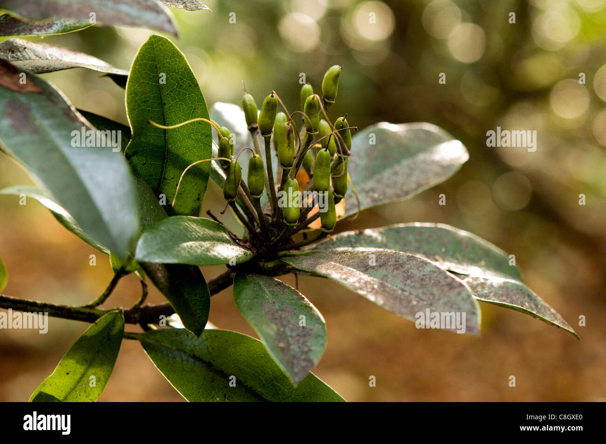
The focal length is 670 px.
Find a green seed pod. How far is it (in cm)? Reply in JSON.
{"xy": [291, 202], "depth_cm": 25.5}
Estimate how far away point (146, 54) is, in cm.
24.7
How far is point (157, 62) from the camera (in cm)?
25.1
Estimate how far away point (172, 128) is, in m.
0.266
